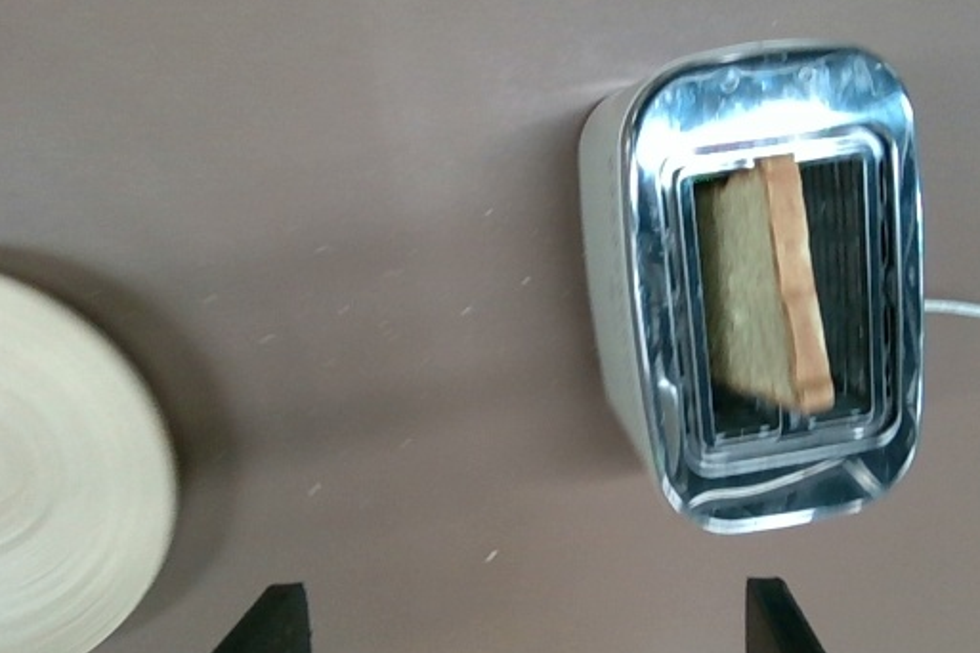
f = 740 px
- Is the light brown bread slice at pixel <757, 275> sitting left or right of the fingertips?
[A] left [B] right
- B
- The light brown bread slice at pixel <757, 275> — how far ahead of the fingertips along the approach axis?
[A] 53 mm [B] 188 mm [C] 81 mm [D] 124 mm
- B
- Relative to the claw's center line in the wrist camera, how far up or down is the light brown bread slice at pixel <757, 275>?
[A] 62 mm down [B] 62 mm up
- B
